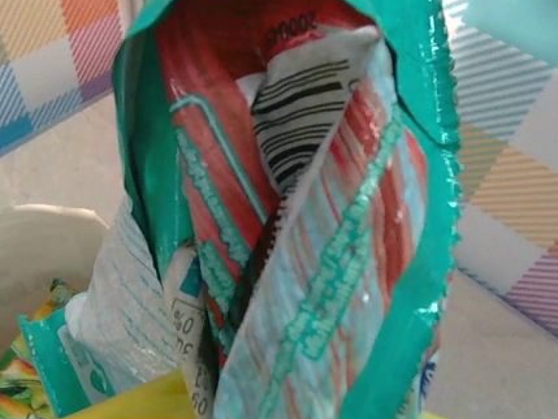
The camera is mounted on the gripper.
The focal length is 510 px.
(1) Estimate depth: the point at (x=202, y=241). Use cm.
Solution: Approx. 6.1 centimetres.
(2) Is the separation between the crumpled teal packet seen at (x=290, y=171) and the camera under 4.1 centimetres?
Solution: No.
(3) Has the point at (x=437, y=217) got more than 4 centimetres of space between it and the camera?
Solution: Yes.
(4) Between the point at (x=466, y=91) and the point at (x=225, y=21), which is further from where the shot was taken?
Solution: The point at (x=466, y=91).
